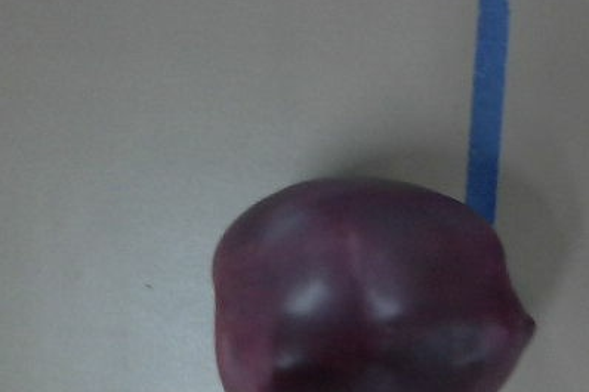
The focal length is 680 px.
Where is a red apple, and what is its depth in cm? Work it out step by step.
Pixel: (370, 318)
Endpoints: (220, 374), (503, 257)
Span in pixels = √((503 - 220)² + (374 - 257)²) = 306 px
Actual span ≈ 8.1 cm
Depth = focal length · actual span / span in pixels = 680 · 8.1 / 306 = 18.0 cm
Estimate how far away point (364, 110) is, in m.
0.220
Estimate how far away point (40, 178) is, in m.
0.242
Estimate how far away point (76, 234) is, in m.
0.243
